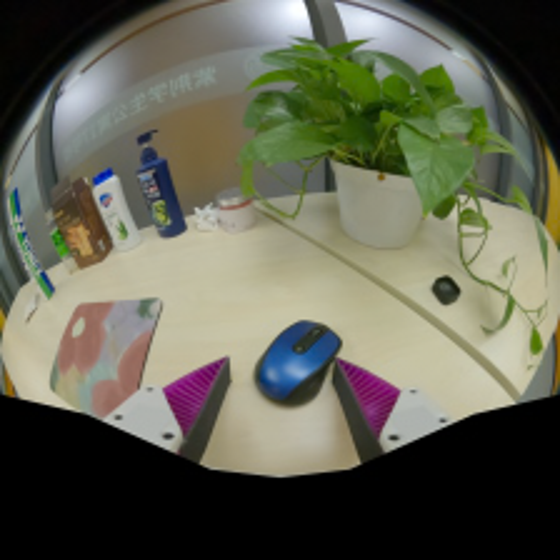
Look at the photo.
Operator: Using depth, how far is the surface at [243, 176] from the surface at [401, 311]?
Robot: about 25.5 cm
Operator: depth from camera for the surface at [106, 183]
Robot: about 30.7 cm
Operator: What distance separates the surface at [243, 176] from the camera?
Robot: about 24.5 cm
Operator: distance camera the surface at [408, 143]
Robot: about 11.6 cm
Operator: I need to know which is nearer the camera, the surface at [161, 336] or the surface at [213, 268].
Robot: the surface at [161, 336]
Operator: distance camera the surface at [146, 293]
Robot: about 30.6 cm
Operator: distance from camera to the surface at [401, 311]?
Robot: about 23.9 cm
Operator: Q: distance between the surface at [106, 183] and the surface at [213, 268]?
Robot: about 31.8 cm
